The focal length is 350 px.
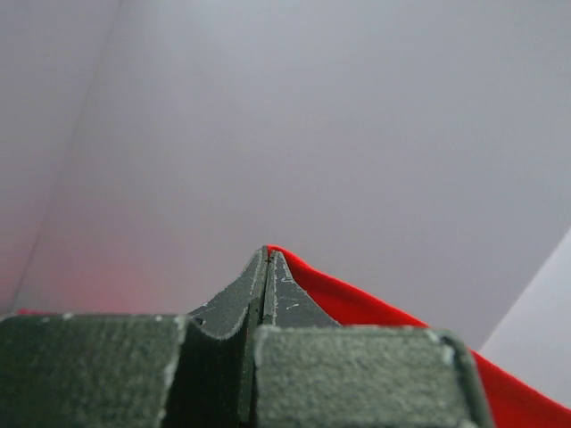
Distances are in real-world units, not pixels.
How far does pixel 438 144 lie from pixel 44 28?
0.763m

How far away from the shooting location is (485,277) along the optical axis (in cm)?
93.4

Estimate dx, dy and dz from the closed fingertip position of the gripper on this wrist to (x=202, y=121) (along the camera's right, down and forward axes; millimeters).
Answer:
(-166, -216, 582)

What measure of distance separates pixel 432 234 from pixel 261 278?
0.853m

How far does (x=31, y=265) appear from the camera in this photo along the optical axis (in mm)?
781

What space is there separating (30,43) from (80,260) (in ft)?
1.574

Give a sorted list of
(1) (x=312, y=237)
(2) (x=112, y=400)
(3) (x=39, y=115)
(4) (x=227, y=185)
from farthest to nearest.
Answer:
1. (1) (x=312, y=237)
2. (4) (x=227, y=185)
3. (3) (x=39, y=115)
4. (2) (x=112, y=400)

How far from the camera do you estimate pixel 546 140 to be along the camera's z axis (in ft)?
2.692

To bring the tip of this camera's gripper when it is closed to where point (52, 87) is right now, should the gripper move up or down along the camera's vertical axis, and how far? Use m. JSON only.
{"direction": "up", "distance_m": 0.228}

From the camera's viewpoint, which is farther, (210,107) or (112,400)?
(210,107)

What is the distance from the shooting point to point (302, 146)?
2.521 ft

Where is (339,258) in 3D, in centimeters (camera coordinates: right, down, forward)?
(13.7, 10.4, 86.8)

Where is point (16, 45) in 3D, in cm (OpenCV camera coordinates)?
(-35.1, -22.4, 45.4)

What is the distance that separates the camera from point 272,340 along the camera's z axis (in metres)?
0.033

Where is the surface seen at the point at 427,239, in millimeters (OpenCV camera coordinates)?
(362, 58, 878)

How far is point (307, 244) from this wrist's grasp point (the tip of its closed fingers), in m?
0.703

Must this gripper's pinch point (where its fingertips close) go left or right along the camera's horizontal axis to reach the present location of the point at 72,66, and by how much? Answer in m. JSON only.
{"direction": "left", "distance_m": 0.359}

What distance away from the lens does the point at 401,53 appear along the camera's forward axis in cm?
72.3

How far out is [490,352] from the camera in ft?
3.246

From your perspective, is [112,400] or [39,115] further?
[39,115]

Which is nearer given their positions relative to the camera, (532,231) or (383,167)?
(383,167)

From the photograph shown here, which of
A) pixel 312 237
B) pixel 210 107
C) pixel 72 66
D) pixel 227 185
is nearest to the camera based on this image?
pixel 72 66

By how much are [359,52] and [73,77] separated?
0.545 m

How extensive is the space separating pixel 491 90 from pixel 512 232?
37.1 cm

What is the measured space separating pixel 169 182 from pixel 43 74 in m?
0.300

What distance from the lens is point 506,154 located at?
0.820 metres

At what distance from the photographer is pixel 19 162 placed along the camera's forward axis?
0.555 metres
